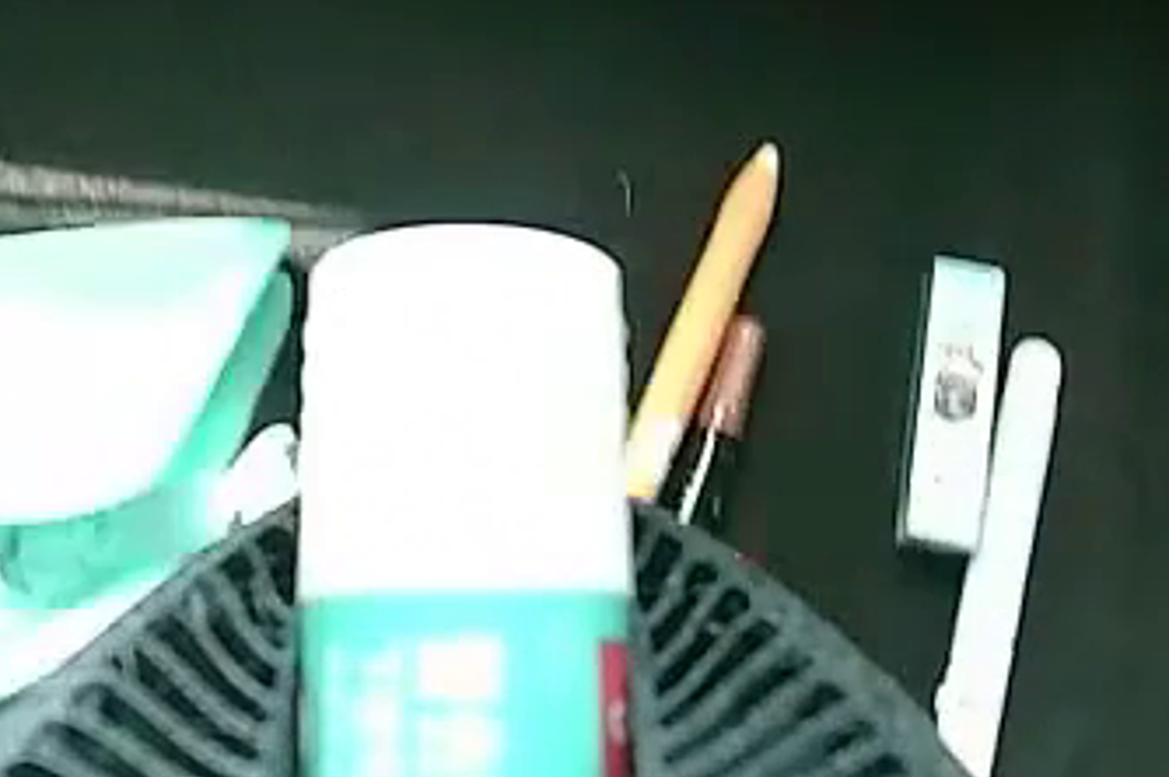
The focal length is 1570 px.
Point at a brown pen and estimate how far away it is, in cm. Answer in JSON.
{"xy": [719, 397], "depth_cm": 38.0}
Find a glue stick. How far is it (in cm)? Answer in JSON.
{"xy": [456, 383], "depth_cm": 10.9}
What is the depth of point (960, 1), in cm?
42.6
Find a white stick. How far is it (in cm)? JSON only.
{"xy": [999, 554], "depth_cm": 36.5}
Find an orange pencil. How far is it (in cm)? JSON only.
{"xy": [708, 313], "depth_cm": 38.5}
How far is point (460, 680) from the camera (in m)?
0.102
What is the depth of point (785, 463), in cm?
37.7
